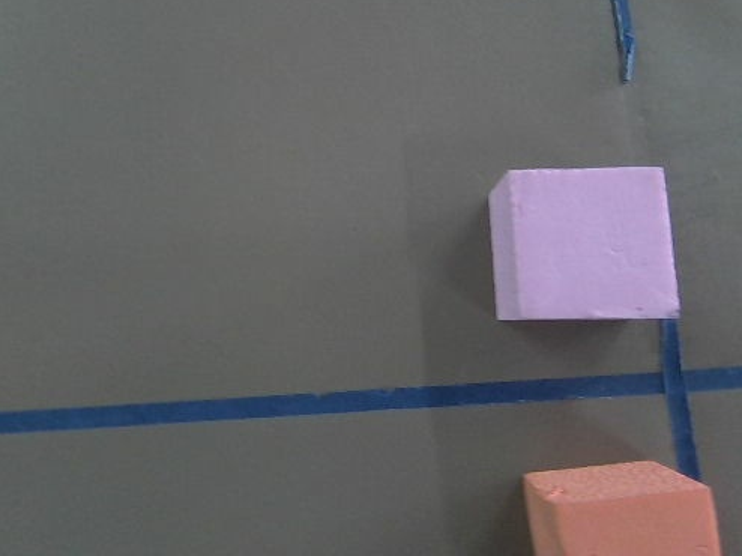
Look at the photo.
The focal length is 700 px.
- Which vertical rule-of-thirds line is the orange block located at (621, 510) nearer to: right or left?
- right
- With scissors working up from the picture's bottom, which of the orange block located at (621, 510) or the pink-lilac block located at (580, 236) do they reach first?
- the orange block
